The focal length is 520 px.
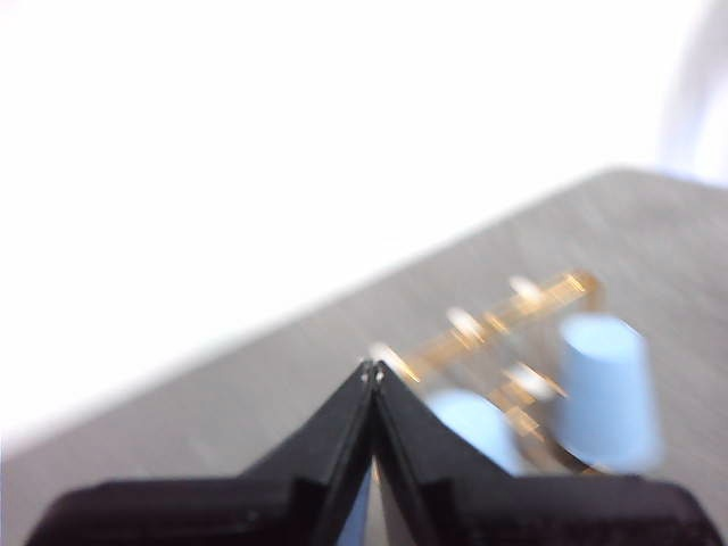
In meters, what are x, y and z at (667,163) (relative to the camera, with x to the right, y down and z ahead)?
(0.716, -0.269, 1.263)

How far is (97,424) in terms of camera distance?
0.686 metres

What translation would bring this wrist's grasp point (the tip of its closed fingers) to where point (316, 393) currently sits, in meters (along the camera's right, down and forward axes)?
(-0.071, 0.126, 0.529)

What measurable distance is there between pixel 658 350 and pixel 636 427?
200mm

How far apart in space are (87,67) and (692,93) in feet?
4.127

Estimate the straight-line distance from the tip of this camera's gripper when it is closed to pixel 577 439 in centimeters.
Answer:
41.2

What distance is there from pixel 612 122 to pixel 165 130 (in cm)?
90.4

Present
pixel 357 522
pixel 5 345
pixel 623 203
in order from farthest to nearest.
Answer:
pixel 623 203
pixel 5 345
pixel 357 522

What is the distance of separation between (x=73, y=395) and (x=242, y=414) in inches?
9.76

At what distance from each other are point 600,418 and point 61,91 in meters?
0.652

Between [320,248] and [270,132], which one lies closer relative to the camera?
[270,132]

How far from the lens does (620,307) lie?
2.320 ft

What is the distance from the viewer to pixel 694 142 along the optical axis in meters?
1.295

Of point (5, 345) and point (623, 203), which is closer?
point (5, 345)

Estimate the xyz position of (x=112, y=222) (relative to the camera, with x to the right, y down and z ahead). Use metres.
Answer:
(-0.332, -0.066, 0.663)

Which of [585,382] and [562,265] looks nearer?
[585,382]

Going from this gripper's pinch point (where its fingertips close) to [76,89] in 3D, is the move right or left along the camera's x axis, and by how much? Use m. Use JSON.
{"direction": "left", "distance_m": 0.335}

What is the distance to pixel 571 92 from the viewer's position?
1.009 m

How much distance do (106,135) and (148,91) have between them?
0.074 metres

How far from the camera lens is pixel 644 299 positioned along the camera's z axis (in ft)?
2.338

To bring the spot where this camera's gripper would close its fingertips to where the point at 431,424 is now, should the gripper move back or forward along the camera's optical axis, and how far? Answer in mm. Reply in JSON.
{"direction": "back", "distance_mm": 37}

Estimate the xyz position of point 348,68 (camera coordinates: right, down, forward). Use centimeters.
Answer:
(-3.5, -30.0, 75.8)

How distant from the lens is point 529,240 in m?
0.898

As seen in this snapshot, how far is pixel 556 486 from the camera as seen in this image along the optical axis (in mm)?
56

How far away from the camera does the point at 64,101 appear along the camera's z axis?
58.7cm

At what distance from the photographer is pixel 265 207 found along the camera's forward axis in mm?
767

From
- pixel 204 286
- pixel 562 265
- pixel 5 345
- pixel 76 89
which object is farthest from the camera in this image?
pixel 562 265
